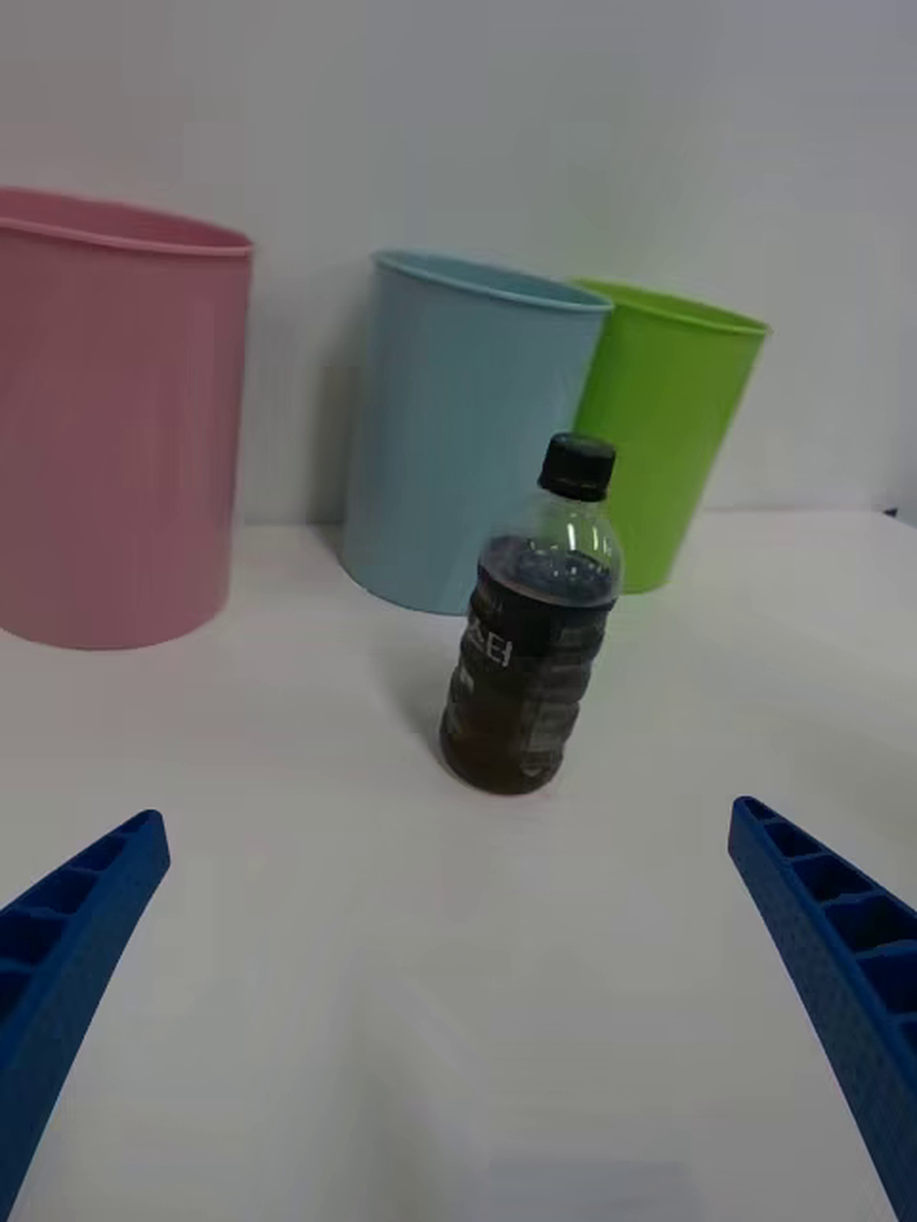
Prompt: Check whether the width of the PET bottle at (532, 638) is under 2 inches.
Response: No.

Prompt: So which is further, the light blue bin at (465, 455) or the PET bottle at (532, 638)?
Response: The light blue bin.

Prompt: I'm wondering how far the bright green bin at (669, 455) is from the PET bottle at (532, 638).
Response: 285 millimeters.

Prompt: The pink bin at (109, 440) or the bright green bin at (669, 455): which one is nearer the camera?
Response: The pink bin.

